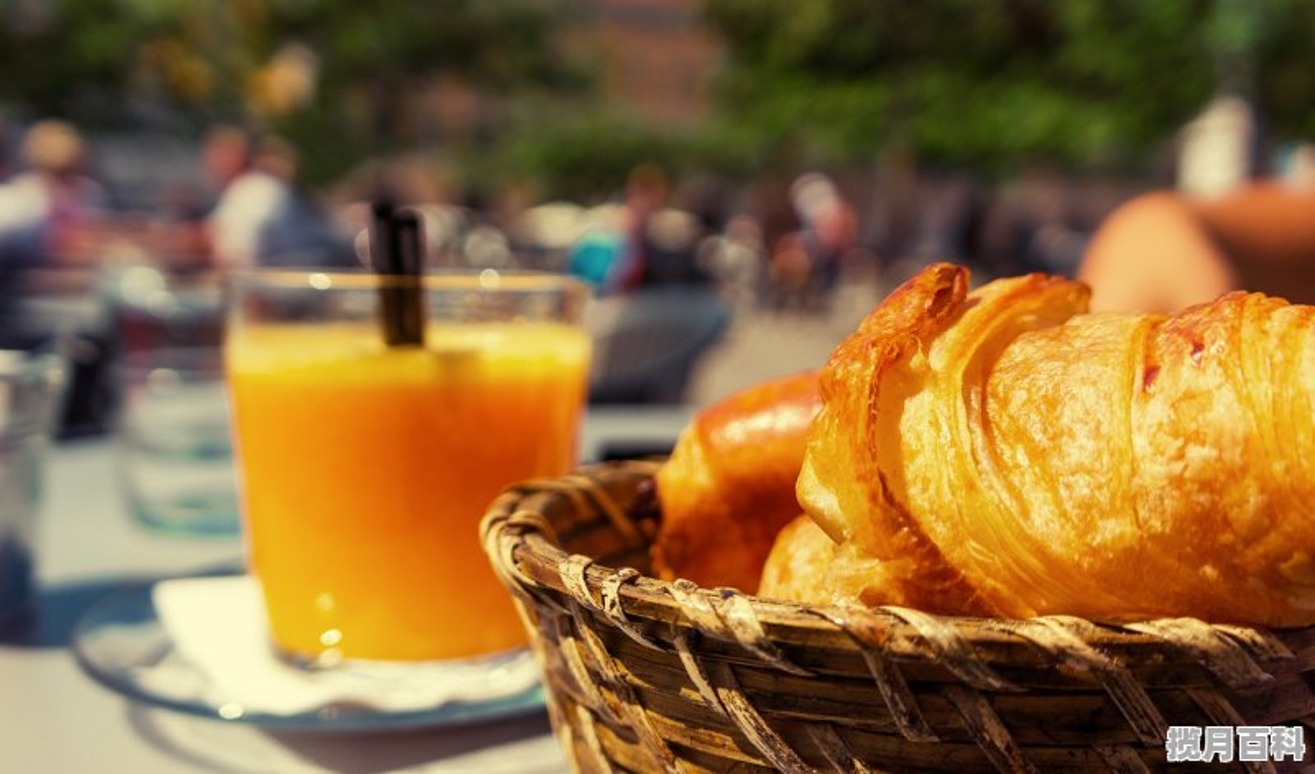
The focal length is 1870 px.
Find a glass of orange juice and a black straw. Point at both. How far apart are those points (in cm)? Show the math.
Glass of orange juice: pixel (393, 452), depth: about 44.9 cm
Black straw: pixel (398, 273), depth: about 45.8 cm
Offset across the image: about 4.4 cm
Depth offset = 45.8 - 44.9 = 0.9 cm
Straight-line distance = sqrt(offset across the image^2 + depth offset^2) = sqrt(4.4^2 + 0.9^2) = 4.5 cm
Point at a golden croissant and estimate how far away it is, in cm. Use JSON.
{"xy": [733, 483], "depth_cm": 40.7}
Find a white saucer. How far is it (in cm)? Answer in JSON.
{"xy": [211, 694], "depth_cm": 43.2}
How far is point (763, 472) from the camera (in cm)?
40.7
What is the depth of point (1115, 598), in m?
0.346
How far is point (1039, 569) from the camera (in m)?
0.346
